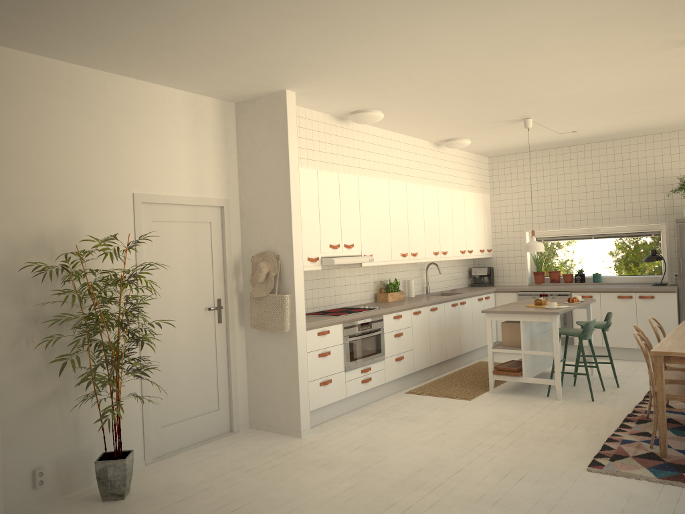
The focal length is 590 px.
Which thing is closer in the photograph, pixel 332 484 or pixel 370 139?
pixel 332 484

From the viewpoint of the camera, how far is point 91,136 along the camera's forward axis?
417cm

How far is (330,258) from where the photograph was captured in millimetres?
5619

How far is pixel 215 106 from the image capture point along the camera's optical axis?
5110mm

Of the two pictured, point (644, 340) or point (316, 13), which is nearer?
point (316, 13)

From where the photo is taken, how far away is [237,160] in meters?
5.30

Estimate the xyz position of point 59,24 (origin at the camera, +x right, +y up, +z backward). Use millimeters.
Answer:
(-1627, 1313, -3415)

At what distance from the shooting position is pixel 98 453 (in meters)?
4.12

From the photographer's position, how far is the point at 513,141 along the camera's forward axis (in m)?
7.83

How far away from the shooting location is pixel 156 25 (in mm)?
3494

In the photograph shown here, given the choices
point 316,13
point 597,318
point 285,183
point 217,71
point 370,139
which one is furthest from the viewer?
point 597,318

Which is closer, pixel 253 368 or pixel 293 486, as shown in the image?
pixel 293 486

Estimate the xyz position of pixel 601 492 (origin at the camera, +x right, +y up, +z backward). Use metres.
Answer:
(1.56, -1.45, -3.57)

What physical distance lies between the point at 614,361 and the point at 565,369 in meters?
0.80

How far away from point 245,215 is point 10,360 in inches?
87.3

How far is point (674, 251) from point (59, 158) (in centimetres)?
722

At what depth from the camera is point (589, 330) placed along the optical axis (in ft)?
19.0

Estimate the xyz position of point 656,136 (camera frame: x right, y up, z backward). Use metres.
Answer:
(4.10, 1.52, -7.74)

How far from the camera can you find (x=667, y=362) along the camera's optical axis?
408 cm

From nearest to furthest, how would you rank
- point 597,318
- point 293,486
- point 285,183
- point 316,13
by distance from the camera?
1. point 316,13
2. point 293,486
3. point 285,183
4. point 597,318

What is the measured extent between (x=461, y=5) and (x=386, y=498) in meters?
2.96

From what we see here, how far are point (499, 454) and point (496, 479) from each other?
0.48 m

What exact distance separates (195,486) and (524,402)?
327 centimetres
